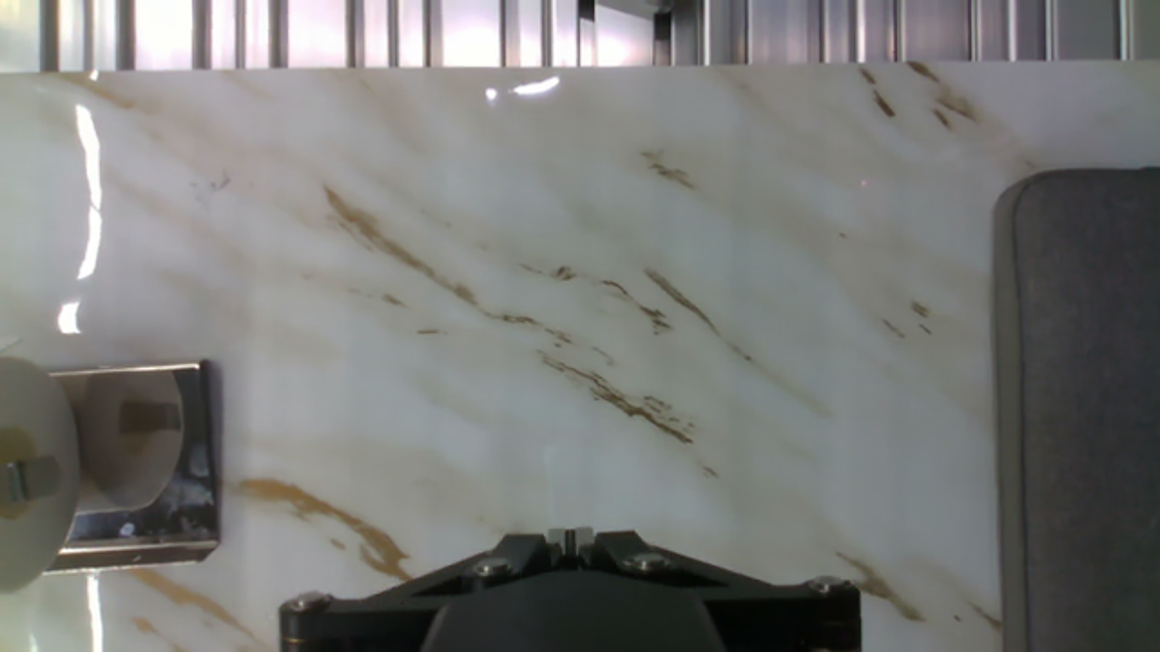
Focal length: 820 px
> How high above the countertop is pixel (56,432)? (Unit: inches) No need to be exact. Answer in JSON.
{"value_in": 1}
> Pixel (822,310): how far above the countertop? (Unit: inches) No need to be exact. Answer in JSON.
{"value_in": 0}
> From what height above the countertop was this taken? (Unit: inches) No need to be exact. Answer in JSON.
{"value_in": 17}
